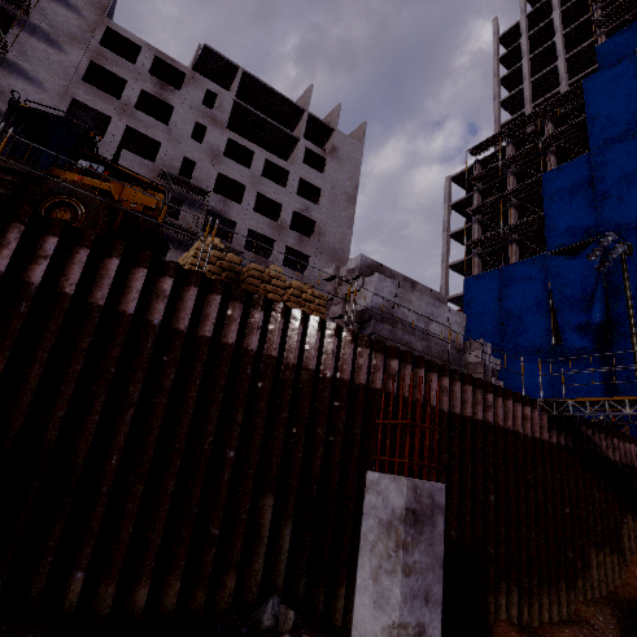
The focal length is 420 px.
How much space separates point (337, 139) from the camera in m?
46.0

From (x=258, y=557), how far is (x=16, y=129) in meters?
33.2

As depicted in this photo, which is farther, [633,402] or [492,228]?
[492,228]

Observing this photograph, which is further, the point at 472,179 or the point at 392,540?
the point at 472,179

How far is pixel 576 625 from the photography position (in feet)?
40.1

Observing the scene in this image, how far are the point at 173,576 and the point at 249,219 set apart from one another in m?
33.3

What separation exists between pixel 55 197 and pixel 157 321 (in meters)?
4.22

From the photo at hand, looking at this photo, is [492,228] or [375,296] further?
[492,228]

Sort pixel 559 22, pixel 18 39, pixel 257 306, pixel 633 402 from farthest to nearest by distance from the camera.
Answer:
pixel 559 22
pixel 18 39
pixel 633 402
pixel 257 306

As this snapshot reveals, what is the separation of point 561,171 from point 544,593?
112ft

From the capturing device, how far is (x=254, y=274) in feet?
32.8

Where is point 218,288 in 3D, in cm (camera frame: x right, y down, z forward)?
(-204, -63, 834)

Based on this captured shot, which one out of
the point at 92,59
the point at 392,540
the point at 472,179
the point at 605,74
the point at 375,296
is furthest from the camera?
the point at 472,179

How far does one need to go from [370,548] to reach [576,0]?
65841 mm

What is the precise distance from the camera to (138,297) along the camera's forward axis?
7399mm

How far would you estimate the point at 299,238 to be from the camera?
1580 inches

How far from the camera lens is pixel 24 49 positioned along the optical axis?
28774mm

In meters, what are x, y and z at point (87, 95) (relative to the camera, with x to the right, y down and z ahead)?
(-17.95, -17.37, 30.82)

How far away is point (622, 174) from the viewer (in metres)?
31.6

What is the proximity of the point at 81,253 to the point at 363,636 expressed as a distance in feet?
22.3

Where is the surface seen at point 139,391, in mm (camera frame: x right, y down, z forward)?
(-3109, 1234, 7135)

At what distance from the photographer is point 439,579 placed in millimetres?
4343

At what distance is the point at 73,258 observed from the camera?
696cm
